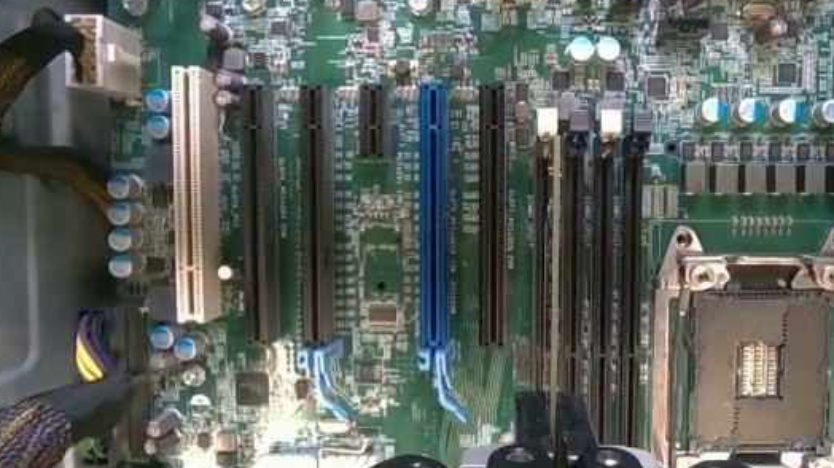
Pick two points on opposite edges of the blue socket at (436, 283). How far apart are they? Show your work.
Actual size ≈ 10.8 cm
Endpoints: (424, 84), (444, 409)
Apparent size = sqrt((444 - 424)^2 + (409 - 84)^2) = 326 px
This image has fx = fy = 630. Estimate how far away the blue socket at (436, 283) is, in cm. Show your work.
Distance from the camera = focal length * actual size / apparent size = 630 * 10.8 / 326 = 20.9 cm
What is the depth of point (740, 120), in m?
0.214
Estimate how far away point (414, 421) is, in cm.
22.4
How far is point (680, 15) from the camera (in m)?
0.216
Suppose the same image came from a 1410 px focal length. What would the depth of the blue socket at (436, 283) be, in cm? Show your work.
Distance from the camera = focal length * actual size / apparent size = 1410 * 10.8 / 326 = 46.7 cm
